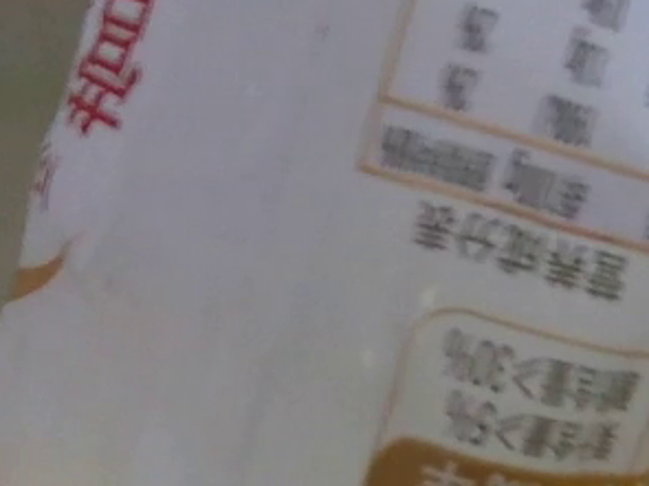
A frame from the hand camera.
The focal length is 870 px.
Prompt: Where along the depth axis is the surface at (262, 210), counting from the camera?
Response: 0.057m

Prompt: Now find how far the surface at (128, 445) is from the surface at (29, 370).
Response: 0.011m

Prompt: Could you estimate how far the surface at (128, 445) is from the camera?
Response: 0.063m

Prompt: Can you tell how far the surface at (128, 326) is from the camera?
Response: 0.062m

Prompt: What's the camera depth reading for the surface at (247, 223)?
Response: 0.058m

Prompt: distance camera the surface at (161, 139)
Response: 0.062m

